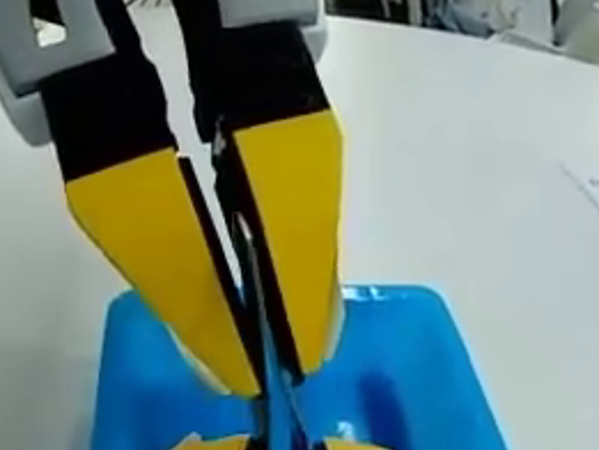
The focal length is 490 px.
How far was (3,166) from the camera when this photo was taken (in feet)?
1.003

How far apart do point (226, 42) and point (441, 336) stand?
129 mm

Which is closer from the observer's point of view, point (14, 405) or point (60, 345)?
point (14, 405)

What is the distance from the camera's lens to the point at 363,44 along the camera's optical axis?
0.640m

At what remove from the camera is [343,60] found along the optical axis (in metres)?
0.566

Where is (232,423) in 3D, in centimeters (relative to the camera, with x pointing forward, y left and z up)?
(18.2, 2.6, -8.0)

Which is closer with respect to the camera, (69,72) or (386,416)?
(69,72)

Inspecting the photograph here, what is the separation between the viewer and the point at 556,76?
693 millimetres

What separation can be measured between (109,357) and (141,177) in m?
0.089

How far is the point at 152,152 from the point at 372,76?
483mm

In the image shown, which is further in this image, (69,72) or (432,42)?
(432,42)

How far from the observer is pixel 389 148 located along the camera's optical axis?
0.390 metres

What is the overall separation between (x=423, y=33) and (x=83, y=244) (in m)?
0.688

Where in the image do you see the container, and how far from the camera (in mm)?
[391,396], 195 mm

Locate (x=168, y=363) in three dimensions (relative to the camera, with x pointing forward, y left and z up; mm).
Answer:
(176, 50, -53)

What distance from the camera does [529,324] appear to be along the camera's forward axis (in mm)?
247

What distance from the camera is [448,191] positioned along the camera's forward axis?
34.6 cm

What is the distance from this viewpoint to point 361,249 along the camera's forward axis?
28.3 centimetres
